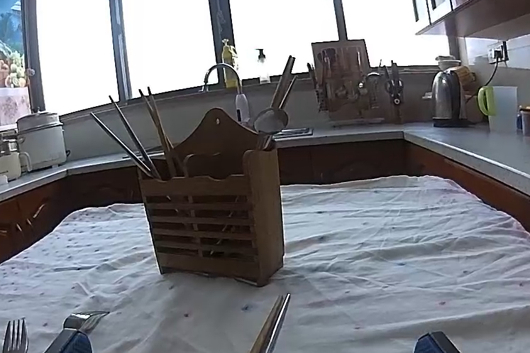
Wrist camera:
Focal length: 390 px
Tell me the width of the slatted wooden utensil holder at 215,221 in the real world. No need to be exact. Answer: Around 16 cm across.
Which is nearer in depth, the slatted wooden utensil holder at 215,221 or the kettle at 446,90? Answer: It looks like the slatted wooden utensil holder is nearer.
